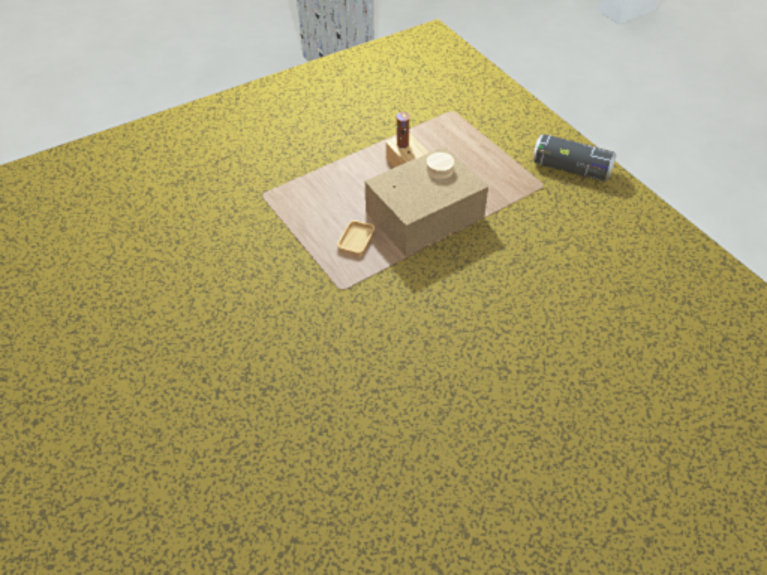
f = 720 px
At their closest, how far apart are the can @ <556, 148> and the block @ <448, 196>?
around 15cm
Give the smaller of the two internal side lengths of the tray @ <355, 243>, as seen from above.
around 4cm
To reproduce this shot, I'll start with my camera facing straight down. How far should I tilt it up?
around 40°
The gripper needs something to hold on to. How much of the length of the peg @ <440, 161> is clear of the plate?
around 2cm
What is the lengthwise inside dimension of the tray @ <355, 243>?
around 6cm
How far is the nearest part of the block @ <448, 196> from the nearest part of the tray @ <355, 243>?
around 1cm
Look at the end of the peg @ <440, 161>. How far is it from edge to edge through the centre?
around 4cm
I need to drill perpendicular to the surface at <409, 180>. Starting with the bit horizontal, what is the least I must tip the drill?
around 90°
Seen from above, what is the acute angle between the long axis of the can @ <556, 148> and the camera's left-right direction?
around 24°
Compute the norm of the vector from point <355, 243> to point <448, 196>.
around 17cm
